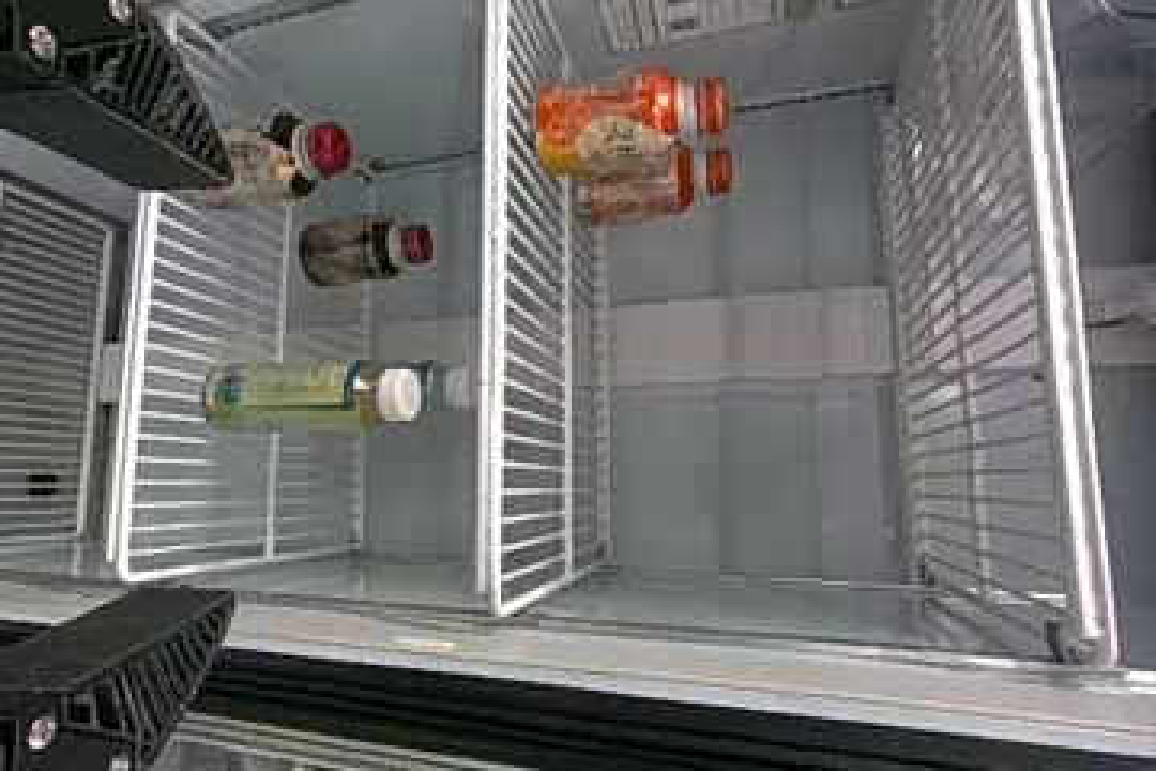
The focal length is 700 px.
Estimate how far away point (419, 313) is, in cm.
81.7
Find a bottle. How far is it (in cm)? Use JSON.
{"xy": [358, 248], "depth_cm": 66.8}
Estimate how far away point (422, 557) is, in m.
0.763
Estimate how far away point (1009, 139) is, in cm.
37.6
